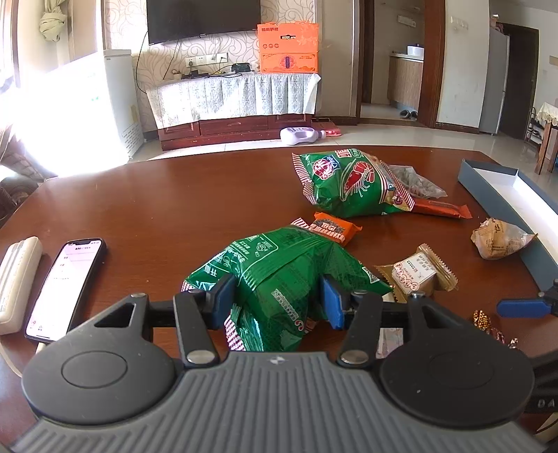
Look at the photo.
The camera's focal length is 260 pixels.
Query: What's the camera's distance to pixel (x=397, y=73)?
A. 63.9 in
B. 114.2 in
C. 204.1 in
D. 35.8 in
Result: B. 114.2 in
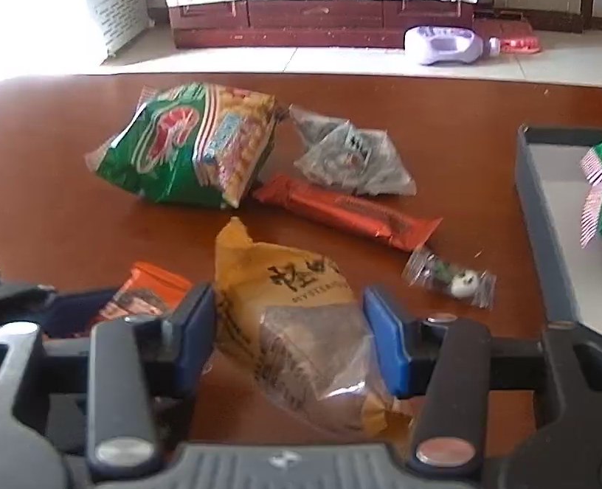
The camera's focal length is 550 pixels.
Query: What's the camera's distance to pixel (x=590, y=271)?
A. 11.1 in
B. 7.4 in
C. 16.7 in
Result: A. 11.1 in
